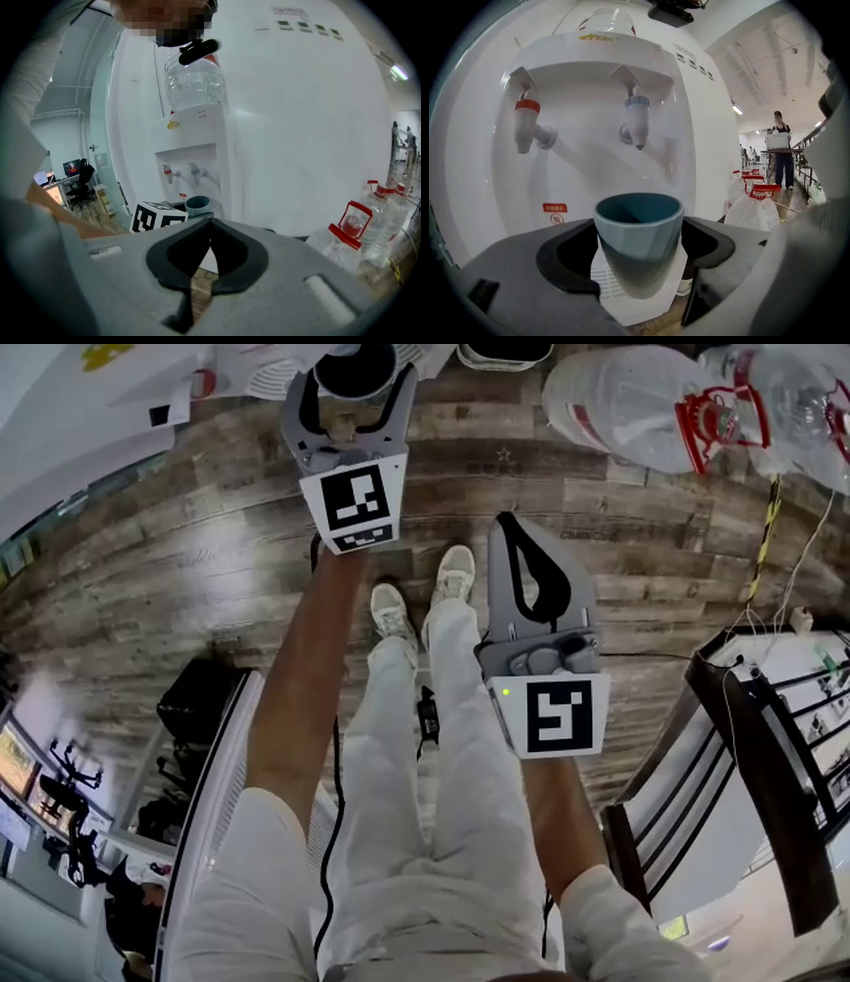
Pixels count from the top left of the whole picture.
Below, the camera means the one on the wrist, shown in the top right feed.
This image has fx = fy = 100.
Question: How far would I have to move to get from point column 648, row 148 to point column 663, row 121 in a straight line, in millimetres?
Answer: Approximately 50mm.

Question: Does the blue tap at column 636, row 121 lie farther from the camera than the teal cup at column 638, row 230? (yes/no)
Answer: yes

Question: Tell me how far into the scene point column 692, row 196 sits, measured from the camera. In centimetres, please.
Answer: Roughly 16.5cm from the viewpoint.

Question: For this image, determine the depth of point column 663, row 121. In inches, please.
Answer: I'd say 5.6in.

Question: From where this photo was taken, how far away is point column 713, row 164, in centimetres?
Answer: It's about 44.9cm away.

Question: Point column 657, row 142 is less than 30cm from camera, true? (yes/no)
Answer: yes

